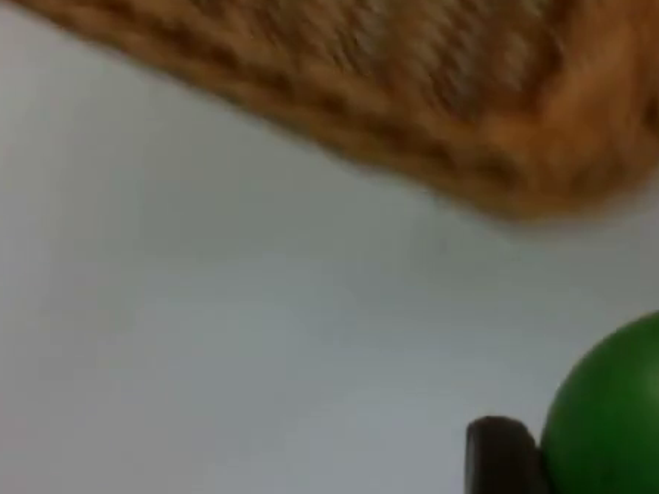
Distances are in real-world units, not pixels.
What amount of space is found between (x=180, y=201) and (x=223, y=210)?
0.019m

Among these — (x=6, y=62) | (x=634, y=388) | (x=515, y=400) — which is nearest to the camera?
(x=634, y=388)

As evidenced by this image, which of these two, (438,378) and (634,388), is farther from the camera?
(438,378)

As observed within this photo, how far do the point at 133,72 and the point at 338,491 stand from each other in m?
0.199

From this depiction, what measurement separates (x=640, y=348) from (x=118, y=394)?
1.000 feet

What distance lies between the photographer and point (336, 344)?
371 millimetres

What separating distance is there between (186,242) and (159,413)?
7.1 cm

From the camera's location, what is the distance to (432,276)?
374 mm

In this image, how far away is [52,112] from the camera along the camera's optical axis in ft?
1.298

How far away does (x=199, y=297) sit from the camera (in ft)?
1.237

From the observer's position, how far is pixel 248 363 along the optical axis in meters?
0.371

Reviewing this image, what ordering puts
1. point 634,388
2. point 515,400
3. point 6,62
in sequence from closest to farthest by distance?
point 634,388 < point 515,400 < point 6,62

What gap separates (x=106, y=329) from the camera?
0.376 meters

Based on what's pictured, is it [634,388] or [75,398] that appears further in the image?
[75,398]

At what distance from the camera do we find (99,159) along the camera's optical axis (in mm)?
391

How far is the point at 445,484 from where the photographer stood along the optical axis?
35.8cm

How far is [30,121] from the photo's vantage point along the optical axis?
1.297 ft

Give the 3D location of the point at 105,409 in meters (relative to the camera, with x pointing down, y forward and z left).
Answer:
(0.066, 0.370, 0.091)

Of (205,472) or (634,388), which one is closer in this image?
(634,388)

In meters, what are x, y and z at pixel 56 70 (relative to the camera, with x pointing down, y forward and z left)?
(-0.078, 0.399, 0.119)

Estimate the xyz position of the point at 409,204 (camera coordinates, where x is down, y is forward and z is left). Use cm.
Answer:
(-1.8, 38.0, -3.4)

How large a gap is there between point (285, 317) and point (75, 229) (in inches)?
3.82

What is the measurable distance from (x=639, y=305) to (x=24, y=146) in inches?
10.57
